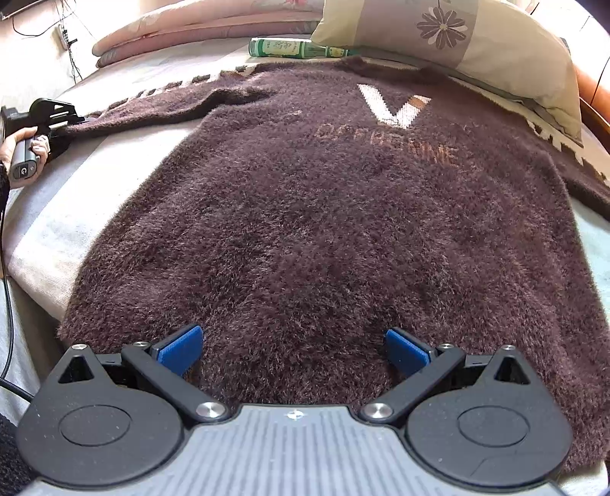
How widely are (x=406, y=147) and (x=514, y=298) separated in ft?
0.570

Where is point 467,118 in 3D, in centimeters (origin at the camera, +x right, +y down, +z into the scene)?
(22.2, -18.5, 28.3)

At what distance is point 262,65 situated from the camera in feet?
1.324

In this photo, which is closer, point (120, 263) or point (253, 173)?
point (120, 263)

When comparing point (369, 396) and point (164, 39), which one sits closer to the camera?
point (369, 396)

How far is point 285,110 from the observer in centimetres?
30.0

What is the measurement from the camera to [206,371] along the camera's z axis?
5.61 inches

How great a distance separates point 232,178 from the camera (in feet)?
0.742

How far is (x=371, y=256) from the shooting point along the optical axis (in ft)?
0.582

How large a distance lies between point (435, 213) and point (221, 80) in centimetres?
39.6

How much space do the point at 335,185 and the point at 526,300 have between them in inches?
6.74

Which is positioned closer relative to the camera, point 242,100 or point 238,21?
point 242,100

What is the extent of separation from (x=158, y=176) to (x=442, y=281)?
250 mm

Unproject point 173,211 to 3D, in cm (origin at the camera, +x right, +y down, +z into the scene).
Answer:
(-9.7, -4.0, 21.0)

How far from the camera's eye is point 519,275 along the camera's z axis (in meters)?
0.161

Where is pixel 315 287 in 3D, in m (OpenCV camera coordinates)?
(0.012, 0.015, 0.166)

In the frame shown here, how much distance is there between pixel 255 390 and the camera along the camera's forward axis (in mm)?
136

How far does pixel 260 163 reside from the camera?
236 millimetres

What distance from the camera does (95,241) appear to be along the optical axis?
19.3cm

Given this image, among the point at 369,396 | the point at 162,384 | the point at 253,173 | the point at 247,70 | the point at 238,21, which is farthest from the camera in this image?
the point at 238,21

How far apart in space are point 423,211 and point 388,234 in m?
0.040

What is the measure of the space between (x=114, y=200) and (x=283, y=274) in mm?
204

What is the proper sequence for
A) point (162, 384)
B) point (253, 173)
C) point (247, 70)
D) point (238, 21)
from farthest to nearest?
point (238, 21), point (247, 70), point (253, 173), point (162, 384)
